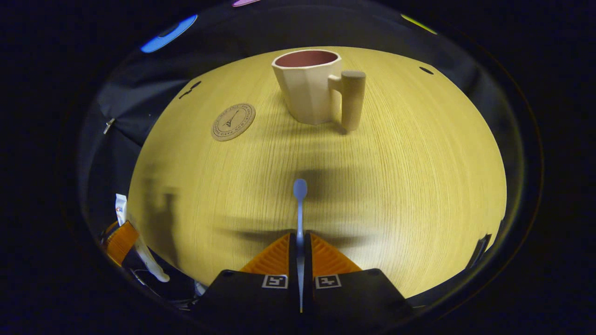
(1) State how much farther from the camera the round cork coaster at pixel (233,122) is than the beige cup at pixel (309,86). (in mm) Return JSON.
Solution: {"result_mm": 103}
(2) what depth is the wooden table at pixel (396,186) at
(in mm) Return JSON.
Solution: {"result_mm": 148}
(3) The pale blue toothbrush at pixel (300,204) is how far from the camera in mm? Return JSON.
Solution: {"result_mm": 160}
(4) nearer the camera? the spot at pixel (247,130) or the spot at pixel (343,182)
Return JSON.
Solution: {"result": "spot at pixel (343,182)"}
